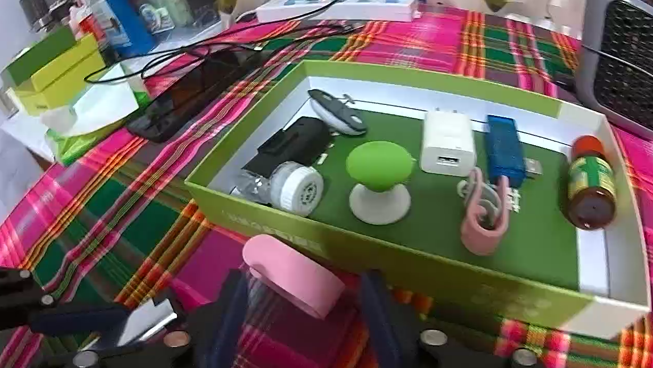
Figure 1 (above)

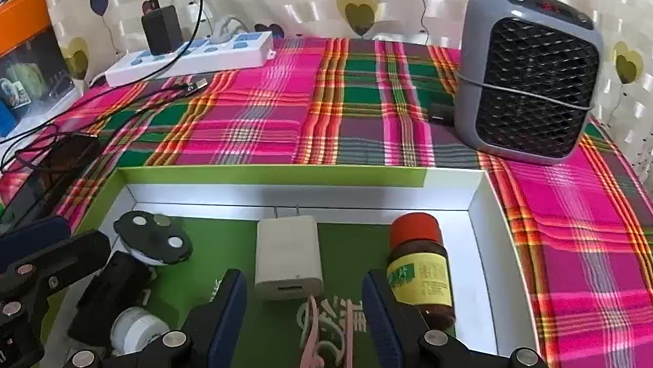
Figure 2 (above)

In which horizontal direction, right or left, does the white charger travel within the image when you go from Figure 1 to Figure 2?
left
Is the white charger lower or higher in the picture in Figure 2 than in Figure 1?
lower
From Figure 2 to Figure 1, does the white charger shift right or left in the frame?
right
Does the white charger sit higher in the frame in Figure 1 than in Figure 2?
yes
